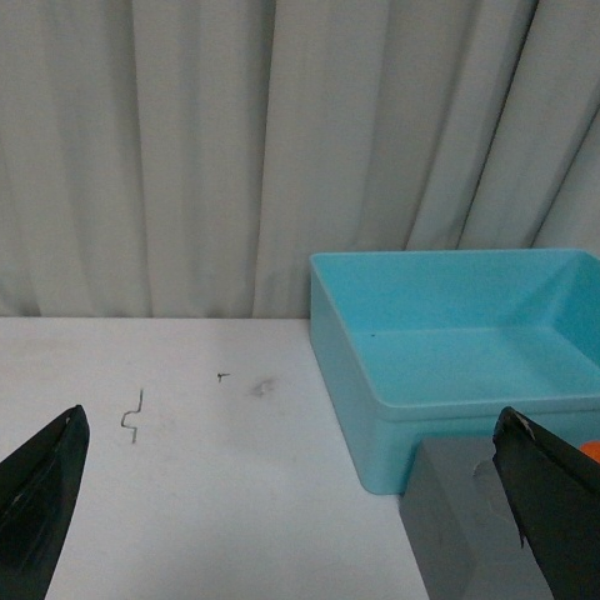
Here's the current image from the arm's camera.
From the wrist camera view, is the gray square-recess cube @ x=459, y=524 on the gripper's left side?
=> no
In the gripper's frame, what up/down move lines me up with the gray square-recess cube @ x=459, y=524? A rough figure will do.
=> Down 18 centimetres.
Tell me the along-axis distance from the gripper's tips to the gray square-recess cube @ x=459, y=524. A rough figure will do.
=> Roughly 11 centimetres.
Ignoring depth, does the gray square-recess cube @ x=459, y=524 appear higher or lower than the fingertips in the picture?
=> Lower.
